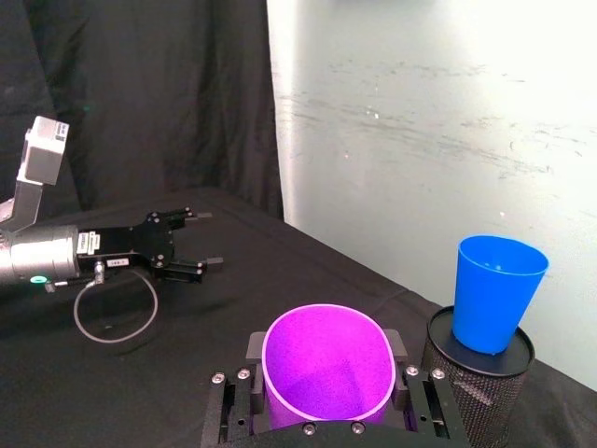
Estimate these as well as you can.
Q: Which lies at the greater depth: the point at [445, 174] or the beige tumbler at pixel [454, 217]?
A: Not in this picture.
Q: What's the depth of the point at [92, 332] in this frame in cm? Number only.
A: 44.6
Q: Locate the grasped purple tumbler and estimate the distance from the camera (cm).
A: [326, 358], 16.7 cm
